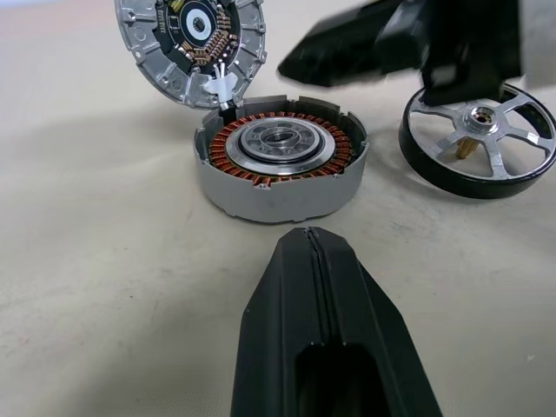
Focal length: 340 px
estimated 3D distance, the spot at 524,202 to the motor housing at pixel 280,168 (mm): 133
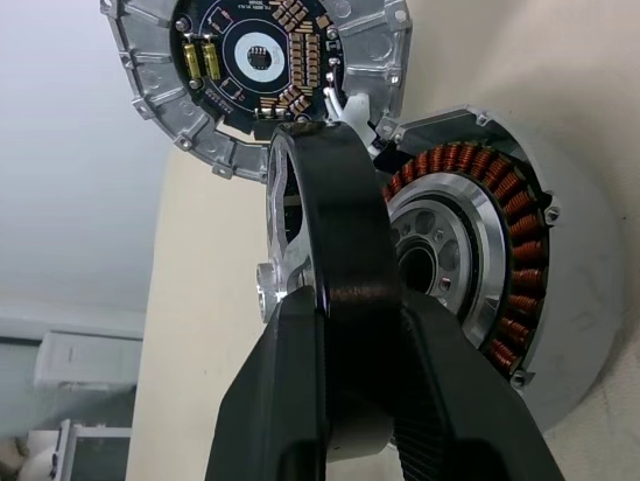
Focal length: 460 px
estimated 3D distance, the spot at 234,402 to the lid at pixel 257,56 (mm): 113
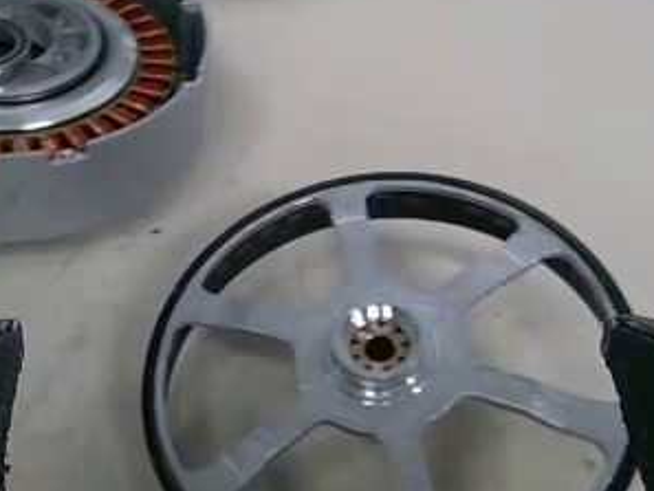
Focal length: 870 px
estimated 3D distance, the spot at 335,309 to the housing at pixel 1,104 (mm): 87
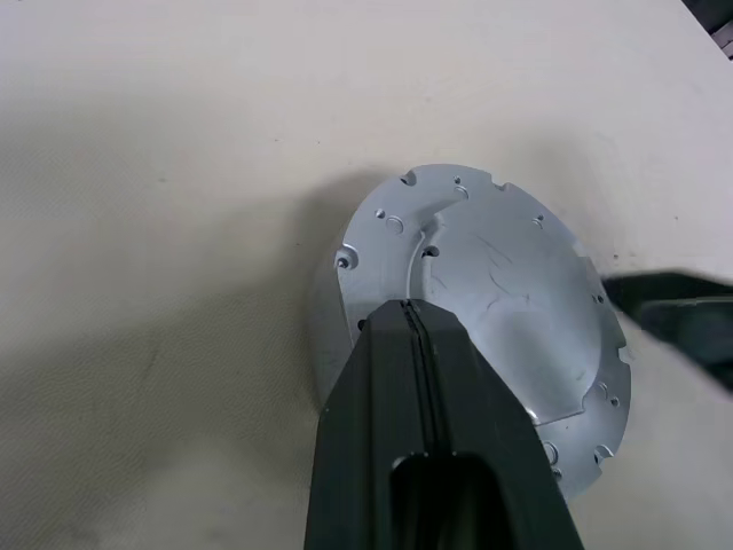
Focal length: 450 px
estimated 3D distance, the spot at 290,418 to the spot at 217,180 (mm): 74
